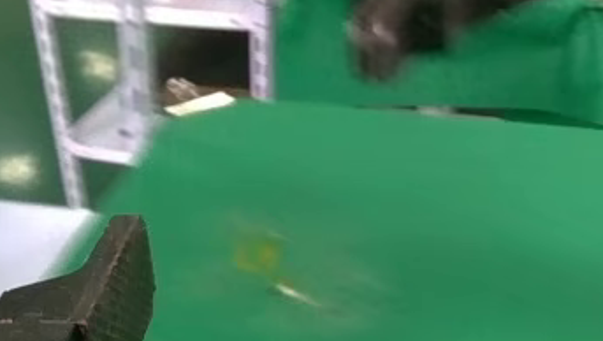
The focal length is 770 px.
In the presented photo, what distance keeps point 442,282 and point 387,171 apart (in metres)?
0.18

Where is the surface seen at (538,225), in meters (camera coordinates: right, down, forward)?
(0.223, 0.052, 0.706)

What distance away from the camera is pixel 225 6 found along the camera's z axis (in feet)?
5.16

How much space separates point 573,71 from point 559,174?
2.327ft

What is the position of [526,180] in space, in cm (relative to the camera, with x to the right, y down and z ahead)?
(23.1, 1.0, 77.3)

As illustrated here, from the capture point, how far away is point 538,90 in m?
1.49

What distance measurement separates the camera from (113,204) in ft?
2.38

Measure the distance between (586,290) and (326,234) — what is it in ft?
0.75

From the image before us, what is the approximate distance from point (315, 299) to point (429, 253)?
4.67 inches

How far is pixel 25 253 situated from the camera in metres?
0.86

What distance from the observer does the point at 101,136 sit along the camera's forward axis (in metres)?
1.82

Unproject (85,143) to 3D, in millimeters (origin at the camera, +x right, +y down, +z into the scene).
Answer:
(-498, -62, 1799)

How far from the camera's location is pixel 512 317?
1.964 feet

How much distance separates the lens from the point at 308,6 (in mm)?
1464

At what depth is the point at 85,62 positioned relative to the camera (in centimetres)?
297.8

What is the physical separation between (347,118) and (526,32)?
0.71 meters

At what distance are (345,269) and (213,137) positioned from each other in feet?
0.86

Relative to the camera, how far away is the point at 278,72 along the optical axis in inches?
60.85
